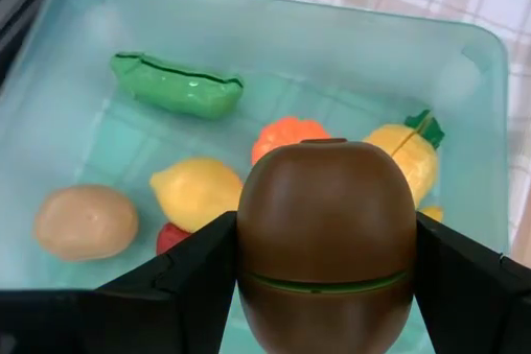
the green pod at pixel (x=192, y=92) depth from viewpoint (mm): 213
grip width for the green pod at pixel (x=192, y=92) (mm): 28
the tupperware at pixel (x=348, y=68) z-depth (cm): 23.0
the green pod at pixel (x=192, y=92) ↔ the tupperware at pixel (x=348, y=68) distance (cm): 10.4
